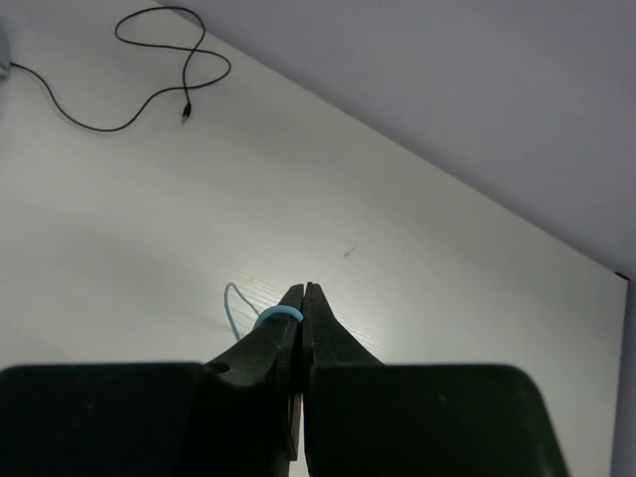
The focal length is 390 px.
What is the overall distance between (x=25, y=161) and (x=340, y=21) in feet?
1.226

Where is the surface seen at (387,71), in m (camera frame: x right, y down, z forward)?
(0.082, -0.209, 0.478)

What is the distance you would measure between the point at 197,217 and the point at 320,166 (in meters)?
0.172

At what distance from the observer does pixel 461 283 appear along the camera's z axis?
0.533 meters

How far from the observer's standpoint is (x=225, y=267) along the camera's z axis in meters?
0.442

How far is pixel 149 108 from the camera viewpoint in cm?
46.5

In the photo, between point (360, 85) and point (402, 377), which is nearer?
point (402, 377)

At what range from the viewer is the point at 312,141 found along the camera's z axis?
1.718ft

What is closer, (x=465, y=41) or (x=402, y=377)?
(x=402, y=377)

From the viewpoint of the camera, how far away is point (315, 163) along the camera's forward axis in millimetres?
516

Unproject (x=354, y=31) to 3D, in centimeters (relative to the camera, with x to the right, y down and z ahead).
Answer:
(3.9, -24.2, 44.8)

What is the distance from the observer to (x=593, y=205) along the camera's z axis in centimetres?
53.7

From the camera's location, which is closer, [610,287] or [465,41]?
[465,41]

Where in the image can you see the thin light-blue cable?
[280,308]

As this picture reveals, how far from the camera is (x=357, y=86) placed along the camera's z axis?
20.37 inches

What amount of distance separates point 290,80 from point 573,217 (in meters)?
0.454

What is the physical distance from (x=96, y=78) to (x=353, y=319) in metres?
0.415

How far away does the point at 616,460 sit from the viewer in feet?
1.748
